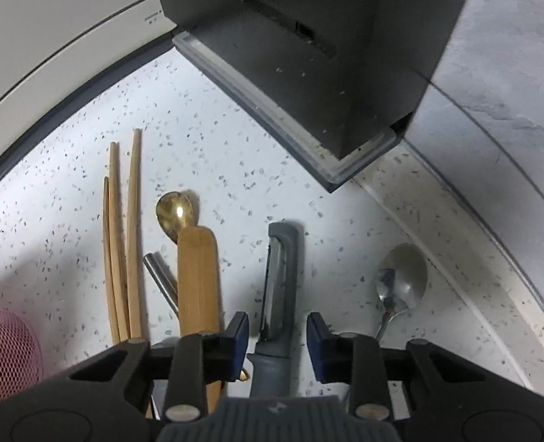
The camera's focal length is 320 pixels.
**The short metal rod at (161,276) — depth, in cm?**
About 19.1 cm.

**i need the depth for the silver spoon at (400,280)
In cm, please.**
18.5 cm.

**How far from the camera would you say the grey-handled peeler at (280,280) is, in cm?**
Somewhere near 18.4 cm.

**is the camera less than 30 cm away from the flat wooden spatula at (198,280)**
yes

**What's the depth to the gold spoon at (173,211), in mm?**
201 mm.

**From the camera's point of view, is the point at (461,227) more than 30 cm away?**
no

